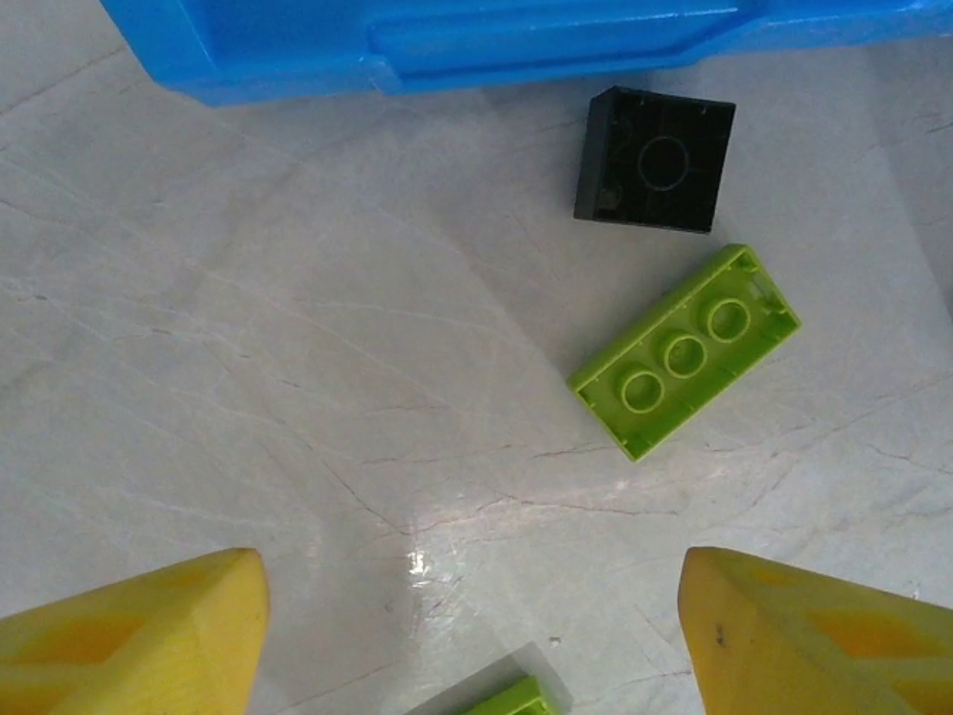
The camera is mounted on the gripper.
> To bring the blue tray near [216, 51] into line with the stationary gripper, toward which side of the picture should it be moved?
Right
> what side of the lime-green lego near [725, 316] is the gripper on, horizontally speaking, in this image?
Left
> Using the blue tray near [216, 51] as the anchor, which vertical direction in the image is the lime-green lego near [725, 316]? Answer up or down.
Down
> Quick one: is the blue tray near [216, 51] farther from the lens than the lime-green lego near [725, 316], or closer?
Closer
